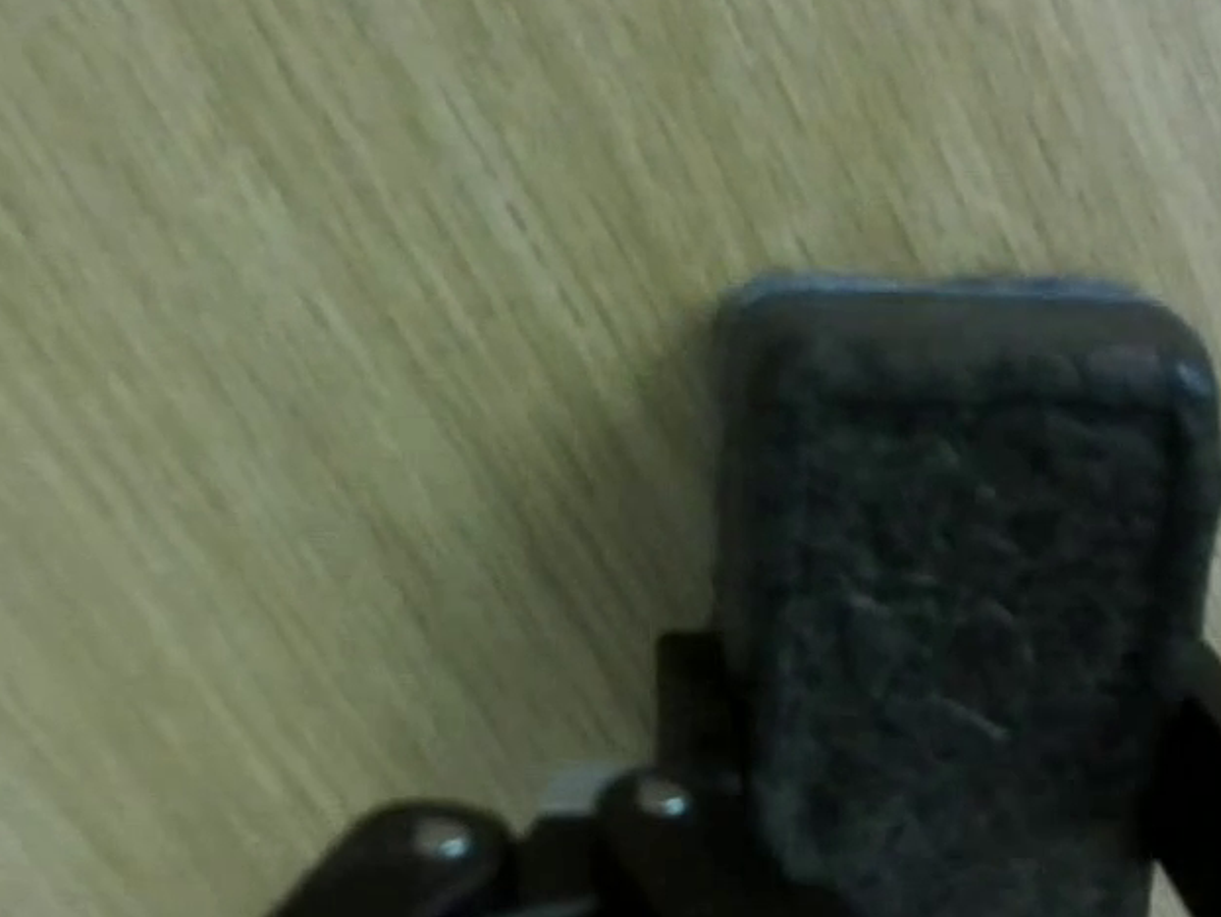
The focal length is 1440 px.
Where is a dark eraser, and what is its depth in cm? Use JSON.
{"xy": [986, 617], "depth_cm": 14.2}
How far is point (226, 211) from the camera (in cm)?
15.9
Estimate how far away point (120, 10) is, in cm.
15.1
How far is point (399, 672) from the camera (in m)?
0.178
